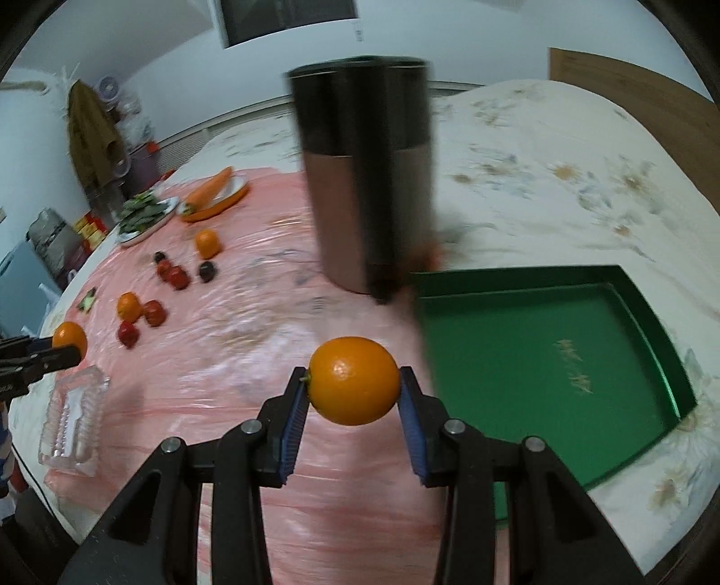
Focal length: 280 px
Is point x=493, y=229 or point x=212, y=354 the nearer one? Point x=212, y=354
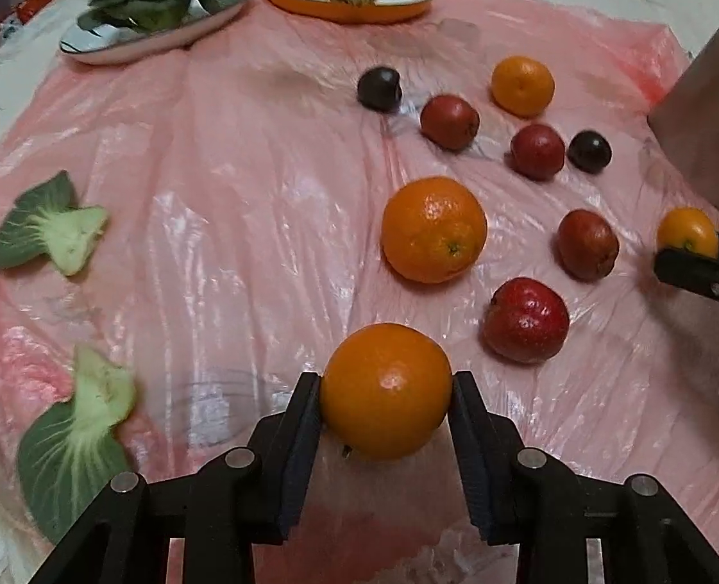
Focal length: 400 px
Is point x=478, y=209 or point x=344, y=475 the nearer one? Point x=344, y=475
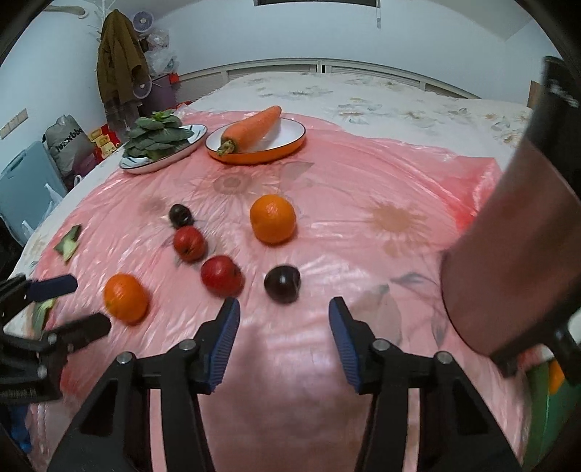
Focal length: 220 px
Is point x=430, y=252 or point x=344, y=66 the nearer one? Point x=430, y=252
